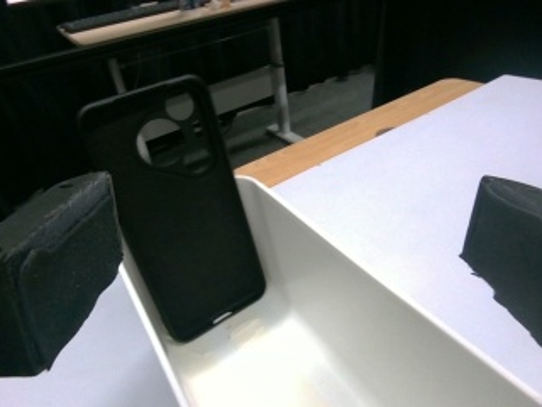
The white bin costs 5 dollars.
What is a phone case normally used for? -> It protects a phone from knocks and scratches.
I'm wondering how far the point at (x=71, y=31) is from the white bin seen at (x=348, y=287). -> 135.2 centimetres
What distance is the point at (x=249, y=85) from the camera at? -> 182.0 centimetres
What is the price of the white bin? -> 5 dollars
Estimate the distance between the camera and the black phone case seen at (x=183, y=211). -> 23.1 centimetres
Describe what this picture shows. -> A black phone case leans upright inside a white bin on a white surface, with dark gripper fingers at either side and a desk in the dark background.
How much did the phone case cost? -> Can't tell from the photo.
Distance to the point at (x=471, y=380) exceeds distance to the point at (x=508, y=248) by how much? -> 5.7 centimetres
